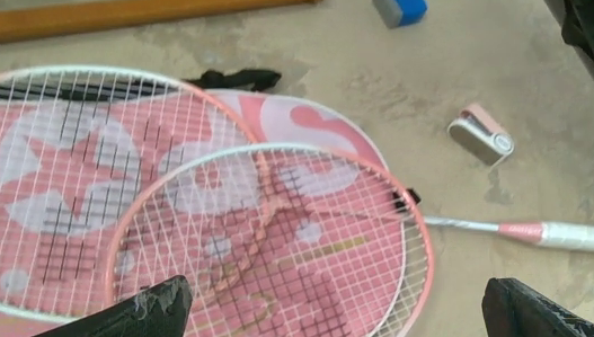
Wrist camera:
Is it point (144, 295) or point (124, 102) that's closer to the camera?
Answer:
point (144, 295)
Could you figure out which of point (278, 301) and point (169, 76) is farther away?
Answer:
I'd go with point (169, 76).
What is the distance between point (278, 301) and point (124, 102), measured point to point?
Answer:
roughly 20.0 centimeters
how far away is point (169, 76) from point (202, 313)
Answer:
Around 21.3 centimeters.
